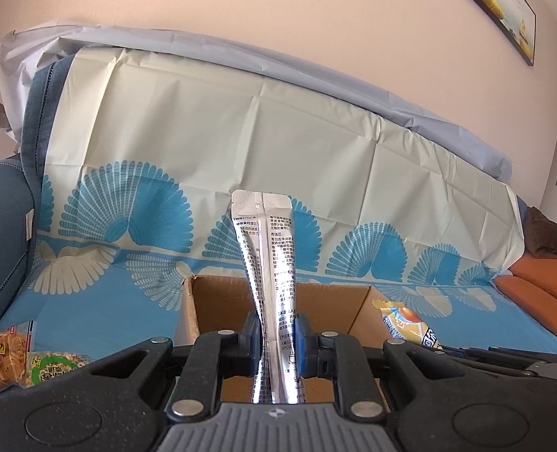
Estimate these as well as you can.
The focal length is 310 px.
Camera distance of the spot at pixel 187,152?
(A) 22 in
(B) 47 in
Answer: A
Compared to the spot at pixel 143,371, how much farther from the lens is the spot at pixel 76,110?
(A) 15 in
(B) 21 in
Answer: A
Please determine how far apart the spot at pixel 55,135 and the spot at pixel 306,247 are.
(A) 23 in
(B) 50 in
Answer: A
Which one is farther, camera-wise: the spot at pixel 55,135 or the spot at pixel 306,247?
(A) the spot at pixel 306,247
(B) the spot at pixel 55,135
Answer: A
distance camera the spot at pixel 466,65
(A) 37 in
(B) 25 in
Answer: A
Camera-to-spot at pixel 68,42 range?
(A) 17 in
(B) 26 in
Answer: A
